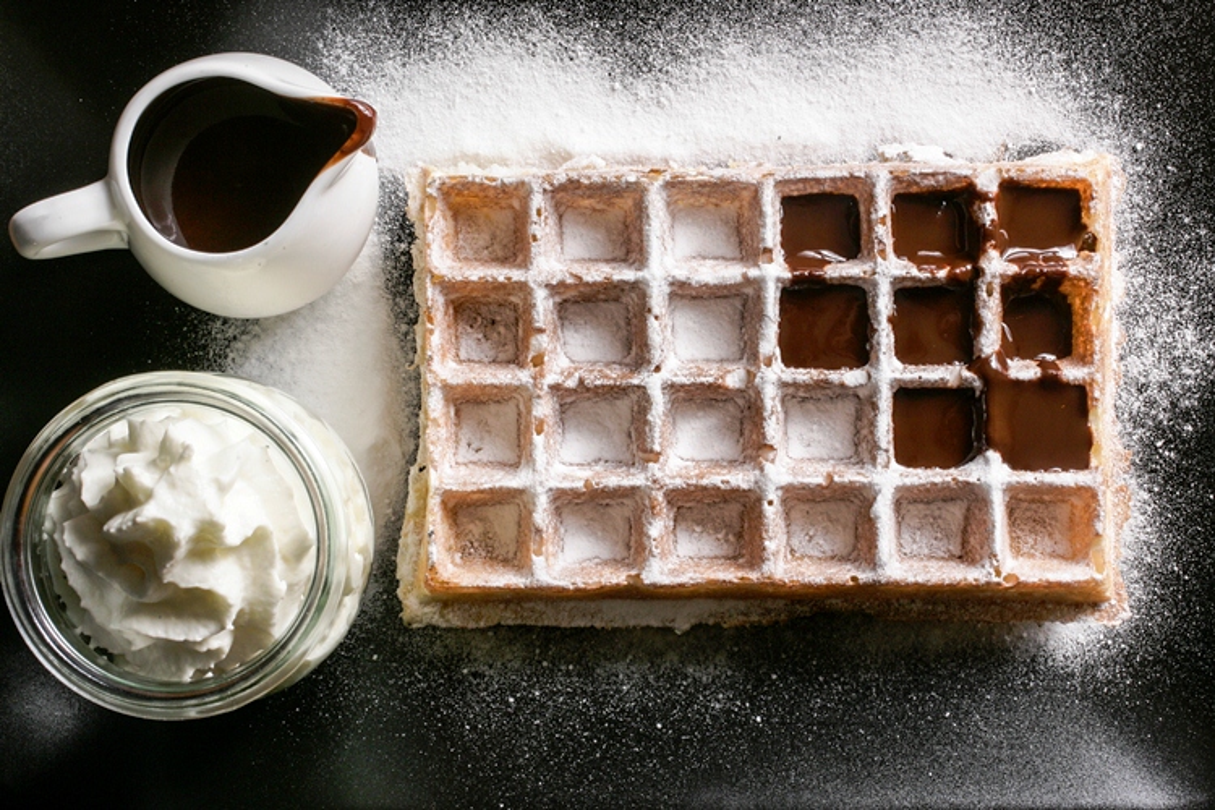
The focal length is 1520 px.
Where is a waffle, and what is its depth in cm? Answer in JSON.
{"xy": [768, 392], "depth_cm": 38.2}
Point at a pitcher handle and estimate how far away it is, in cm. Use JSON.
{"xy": [68, 224], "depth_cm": 35.5}
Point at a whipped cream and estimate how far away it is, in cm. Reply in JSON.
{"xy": [183, 541], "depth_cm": 33.7}
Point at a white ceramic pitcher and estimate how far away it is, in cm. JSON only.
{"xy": [164, 200], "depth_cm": 37.4}
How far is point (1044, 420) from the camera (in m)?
0.385
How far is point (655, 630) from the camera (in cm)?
41.8
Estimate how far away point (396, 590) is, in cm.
41.9
